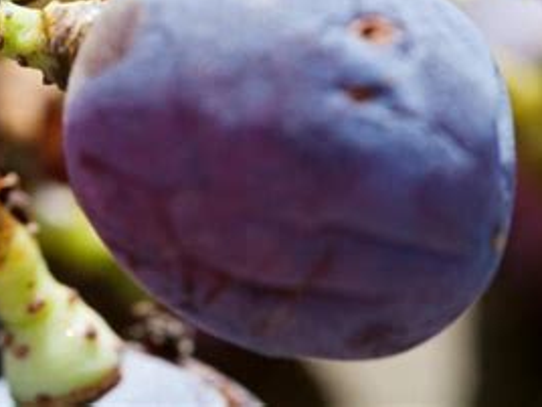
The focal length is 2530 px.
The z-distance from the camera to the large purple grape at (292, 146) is 0.097 m.
